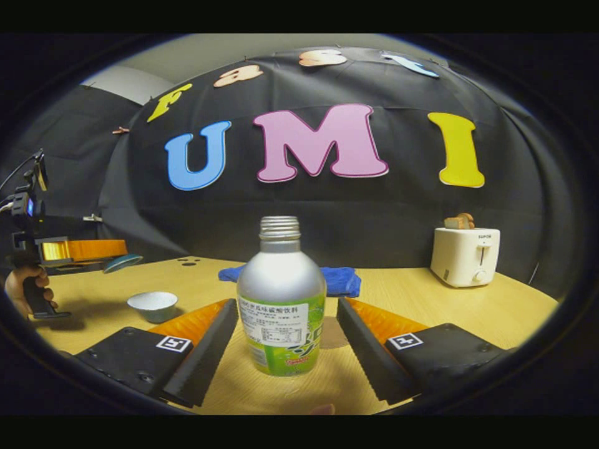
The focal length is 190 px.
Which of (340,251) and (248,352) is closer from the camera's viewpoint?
(248,352)

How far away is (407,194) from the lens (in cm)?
48.6

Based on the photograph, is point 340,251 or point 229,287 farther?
point 340,251

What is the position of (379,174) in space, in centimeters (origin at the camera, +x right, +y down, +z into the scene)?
(23.0, -16.5, 48.8)

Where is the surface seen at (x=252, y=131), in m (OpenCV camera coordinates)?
(-0.138, -0.333, 0.506)

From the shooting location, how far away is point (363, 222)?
0.527m

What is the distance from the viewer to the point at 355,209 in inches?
20.60

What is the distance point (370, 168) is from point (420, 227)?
0.260m

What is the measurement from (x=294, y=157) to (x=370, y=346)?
20.81 inches

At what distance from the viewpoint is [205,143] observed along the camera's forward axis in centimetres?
53.5

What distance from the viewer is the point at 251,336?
13.0 cm

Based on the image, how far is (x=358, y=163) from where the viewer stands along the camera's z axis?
0.489 m

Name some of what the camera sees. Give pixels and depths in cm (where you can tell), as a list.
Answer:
- teacup lid (123, 262)
- table (446, 305)
- white toaster (465, 255)
- blue towel (343, 279): 41.5 cm
- round coaster (331, 332): 23.4 cm
- water bottle (280, 299)

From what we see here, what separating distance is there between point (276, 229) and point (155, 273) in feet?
1.908

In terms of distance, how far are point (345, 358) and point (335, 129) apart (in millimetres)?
588

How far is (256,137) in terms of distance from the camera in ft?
1.671

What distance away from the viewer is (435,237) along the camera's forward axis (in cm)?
48.1

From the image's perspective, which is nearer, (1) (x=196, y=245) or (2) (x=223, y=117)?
(2) (x=223, y=117)
